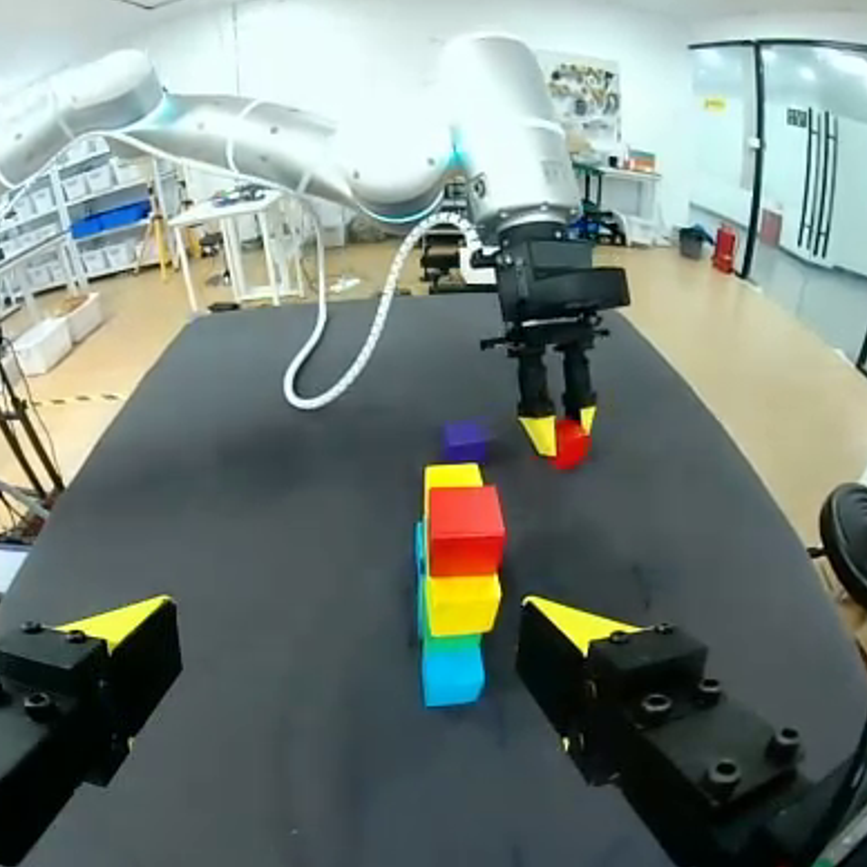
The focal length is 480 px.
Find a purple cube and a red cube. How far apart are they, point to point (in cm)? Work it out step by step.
Purple cube: at (468, 439), depth ≈ 37.8 cm
Red cube: at (468, 523), depth ≈ 19.1 cm
Gap in the image plane ≈ 5.4 cm
Depth gap = 37.8 - 19.1 = 18.7 cm
Total distance = √(gap in the image plane² + depth gap²) = √(5.4² + 18.7²) = 19.5 cm
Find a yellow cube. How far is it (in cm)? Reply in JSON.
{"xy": [463, 606], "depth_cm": 19.7}
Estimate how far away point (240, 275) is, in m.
2.897
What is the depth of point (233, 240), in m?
2.726
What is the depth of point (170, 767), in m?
0.204
